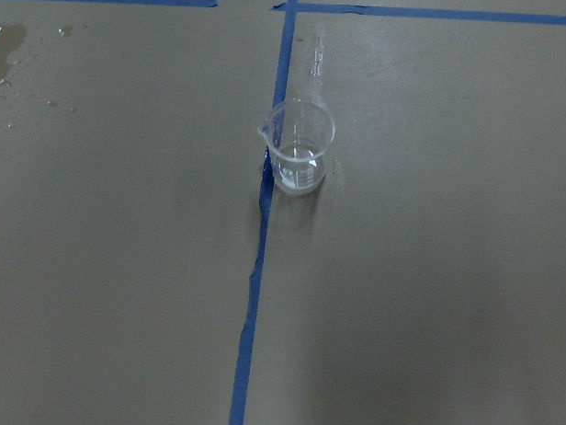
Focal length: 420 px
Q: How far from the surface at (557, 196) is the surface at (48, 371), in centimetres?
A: 40.3
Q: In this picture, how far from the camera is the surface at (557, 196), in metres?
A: 0.328
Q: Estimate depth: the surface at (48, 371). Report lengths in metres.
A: 0.306
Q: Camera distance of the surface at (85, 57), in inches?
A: 15.5
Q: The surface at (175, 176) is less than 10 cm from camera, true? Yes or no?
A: no
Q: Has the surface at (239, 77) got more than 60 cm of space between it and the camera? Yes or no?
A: no
